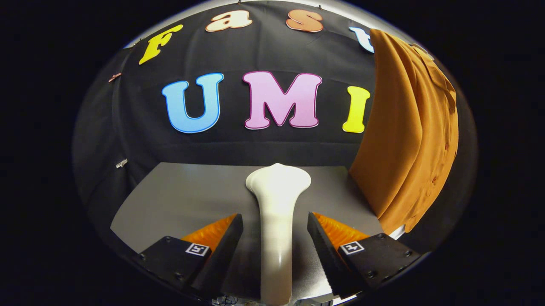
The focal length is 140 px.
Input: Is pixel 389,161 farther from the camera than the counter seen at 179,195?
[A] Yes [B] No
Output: B
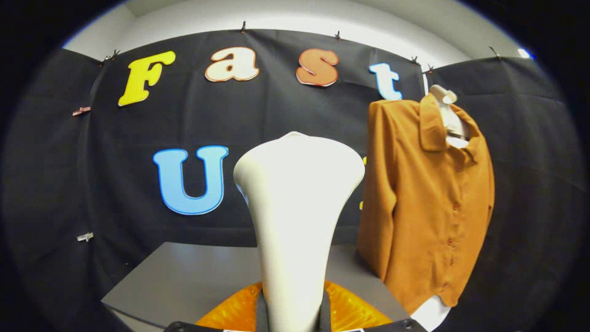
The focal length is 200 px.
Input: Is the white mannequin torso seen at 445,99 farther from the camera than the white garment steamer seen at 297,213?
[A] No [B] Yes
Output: B
